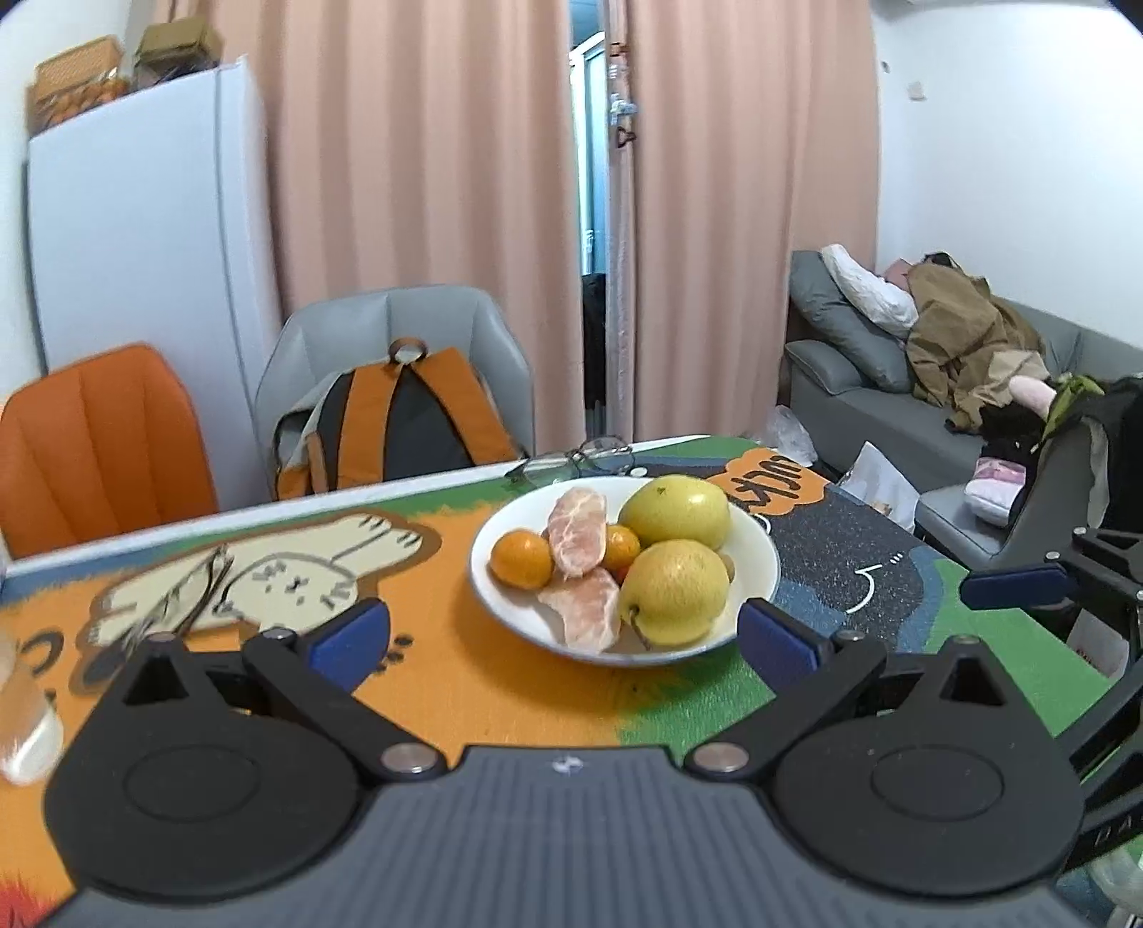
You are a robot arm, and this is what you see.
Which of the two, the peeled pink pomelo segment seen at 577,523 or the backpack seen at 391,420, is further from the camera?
the backpack
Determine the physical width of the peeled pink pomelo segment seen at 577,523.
37mm
